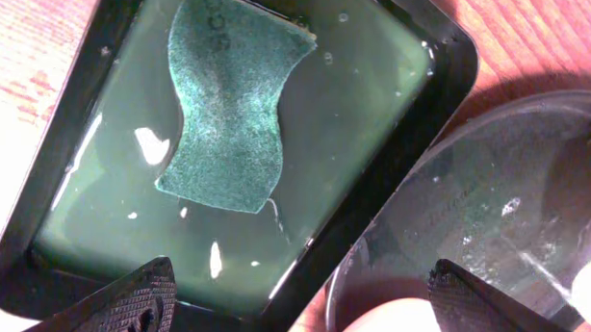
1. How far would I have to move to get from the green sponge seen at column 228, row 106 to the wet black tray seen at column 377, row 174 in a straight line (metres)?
My estimate is 0.120 m.
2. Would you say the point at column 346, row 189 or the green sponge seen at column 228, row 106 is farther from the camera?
That's the point at column 346, row 189.
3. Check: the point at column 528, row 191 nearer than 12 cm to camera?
Nope.
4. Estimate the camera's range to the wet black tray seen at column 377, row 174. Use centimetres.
Its depth is about 23.6 cm.
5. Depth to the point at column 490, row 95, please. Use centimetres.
Maybe 24.2 cm.
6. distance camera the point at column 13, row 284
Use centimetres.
Depth: 19.1 cm.
